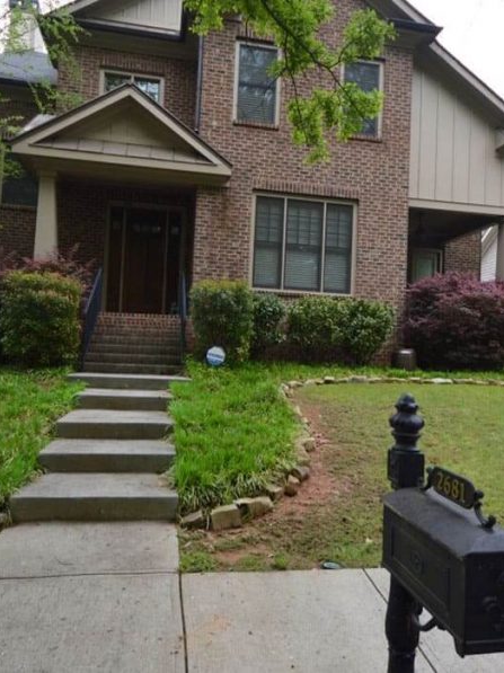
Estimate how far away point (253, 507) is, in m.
3.955
